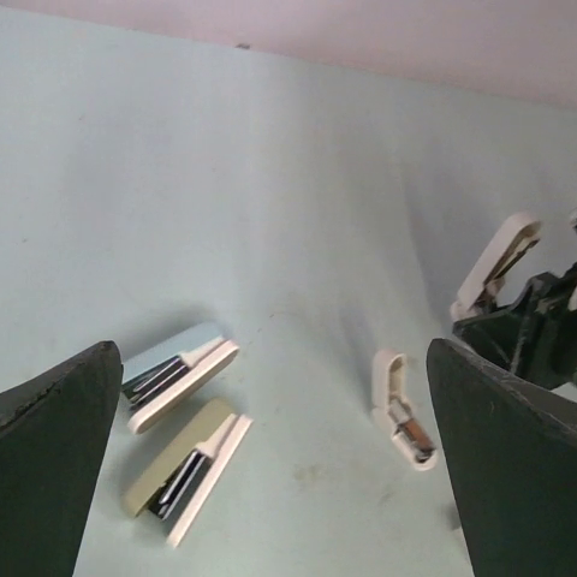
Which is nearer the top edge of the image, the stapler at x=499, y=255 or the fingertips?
the stapler at x=499, y=255
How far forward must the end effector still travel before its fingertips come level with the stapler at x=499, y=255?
204 mm
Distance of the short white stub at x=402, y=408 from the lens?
431 mm
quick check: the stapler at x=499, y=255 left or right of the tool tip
right
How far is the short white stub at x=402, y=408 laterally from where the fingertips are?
103 mm right
